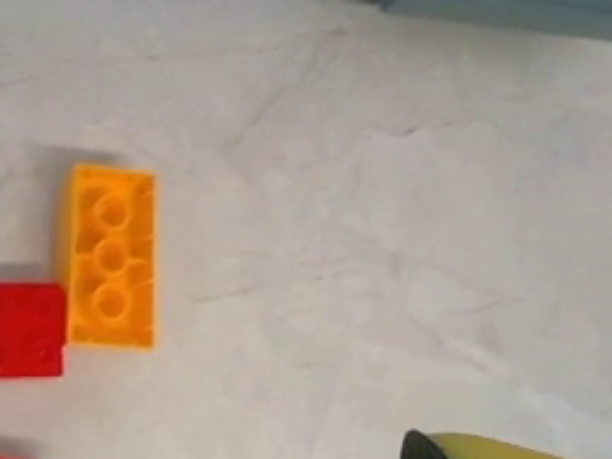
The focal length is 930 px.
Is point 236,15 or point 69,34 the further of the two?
point 236,15

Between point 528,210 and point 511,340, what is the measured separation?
0.063 meters

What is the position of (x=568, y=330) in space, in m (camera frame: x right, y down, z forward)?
(0.115, 0.044, 0.452)

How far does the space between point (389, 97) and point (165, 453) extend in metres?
0.189

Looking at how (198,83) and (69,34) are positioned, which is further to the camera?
(198,83)

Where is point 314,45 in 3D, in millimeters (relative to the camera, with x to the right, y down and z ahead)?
(3, -81, 413)

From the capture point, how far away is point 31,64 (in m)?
0.340

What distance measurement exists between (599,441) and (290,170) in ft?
0.602

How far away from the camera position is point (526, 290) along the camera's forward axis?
445mm

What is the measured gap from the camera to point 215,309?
0.360 metres

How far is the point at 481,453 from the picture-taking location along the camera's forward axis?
0.294 ft

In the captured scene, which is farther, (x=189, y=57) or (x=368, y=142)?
(x=368, y=142)

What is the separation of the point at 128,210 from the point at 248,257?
6.4 cm

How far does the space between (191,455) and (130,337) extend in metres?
0.053

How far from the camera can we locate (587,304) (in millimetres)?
462

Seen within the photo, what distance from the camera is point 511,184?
17.93 inches

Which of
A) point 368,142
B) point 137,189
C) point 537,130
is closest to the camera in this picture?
point 137,189

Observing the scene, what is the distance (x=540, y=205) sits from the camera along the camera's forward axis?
0.462 meters

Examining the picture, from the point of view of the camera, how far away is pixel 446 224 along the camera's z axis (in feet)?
1.407

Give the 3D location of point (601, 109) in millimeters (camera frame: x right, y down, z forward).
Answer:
(146, -62, 500)

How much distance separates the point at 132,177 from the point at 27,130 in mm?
45

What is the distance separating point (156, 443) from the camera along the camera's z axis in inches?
13.23

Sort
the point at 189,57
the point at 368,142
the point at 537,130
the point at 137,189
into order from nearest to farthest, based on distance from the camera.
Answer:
the point at 137,189
the point at 189,57
the point at 368,142
the point at 537,130
